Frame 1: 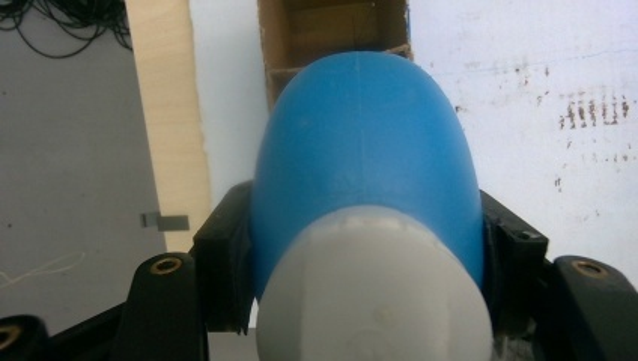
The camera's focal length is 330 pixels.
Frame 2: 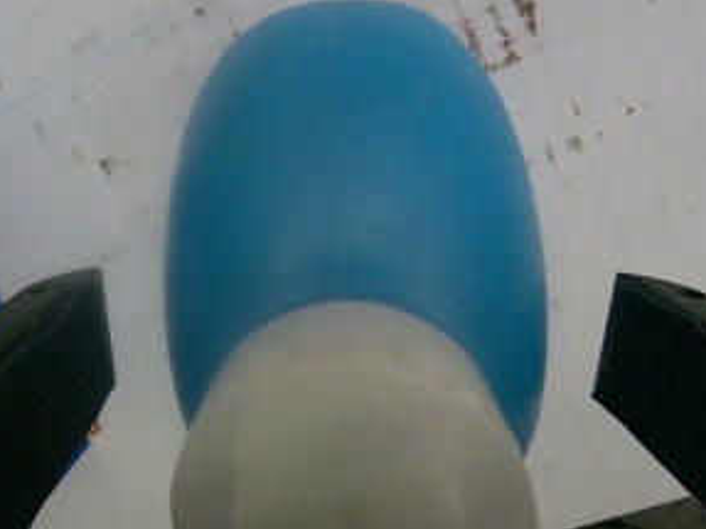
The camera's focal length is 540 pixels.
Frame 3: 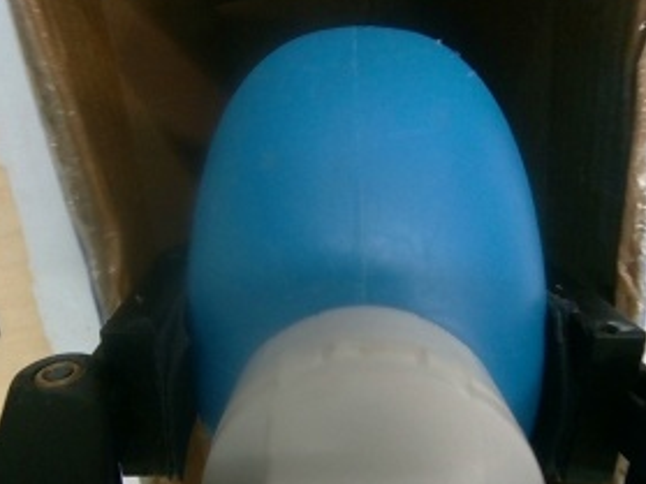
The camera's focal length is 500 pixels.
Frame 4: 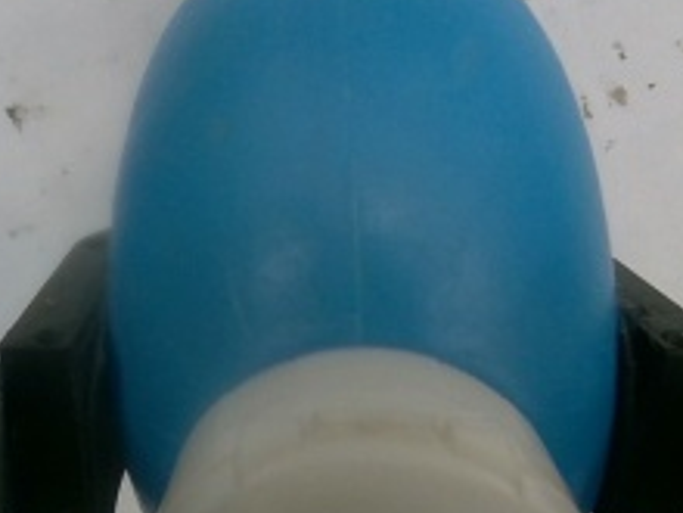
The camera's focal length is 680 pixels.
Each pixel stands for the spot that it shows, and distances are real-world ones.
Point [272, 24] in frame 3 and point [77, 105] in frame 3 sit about 16.1 cm from each other.
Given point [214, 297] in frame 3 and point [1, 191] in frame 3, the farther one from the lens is point [1, 191] in frame 3.
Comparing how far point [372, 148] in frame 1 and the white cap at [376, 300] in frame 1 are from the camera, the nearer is the white cap at [376, 300] in frame 1.
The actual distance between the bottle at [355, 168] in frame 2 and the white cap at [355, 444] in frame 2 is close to 3.1 cm.
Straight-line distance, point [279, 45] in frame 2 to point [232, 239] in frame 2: 2.7 cm.
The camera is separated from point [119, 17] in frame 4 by 20.4 cm.
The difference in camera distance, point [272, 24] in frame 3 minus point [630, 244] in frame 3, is 13.9 cm.
